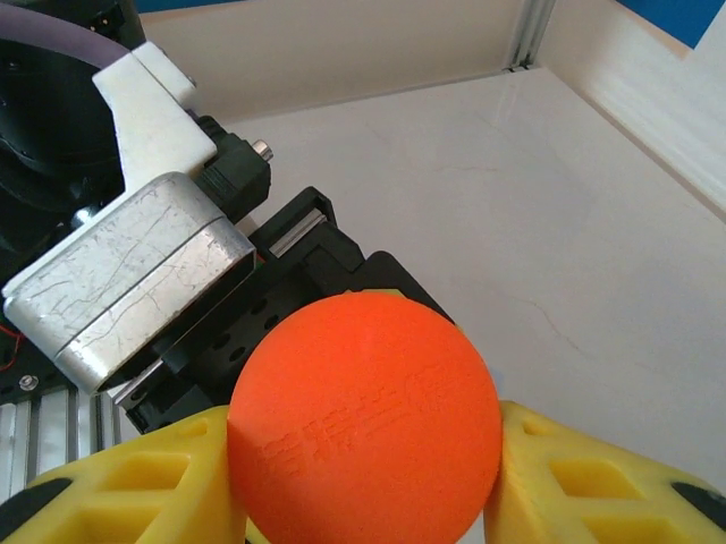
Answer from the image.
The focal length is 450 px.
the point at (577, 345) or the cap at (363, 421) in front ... The cap at (363, 421).
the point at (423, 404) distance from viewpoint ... 2.9 inches.
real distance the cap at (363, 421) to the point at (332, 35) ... 27.5 inches.
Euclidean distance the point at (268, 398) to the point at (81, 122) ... 4.7 inches.
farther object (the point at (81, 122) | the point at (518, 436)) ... The point at (81, 122).
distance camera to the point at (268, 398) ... 3.0 inches.
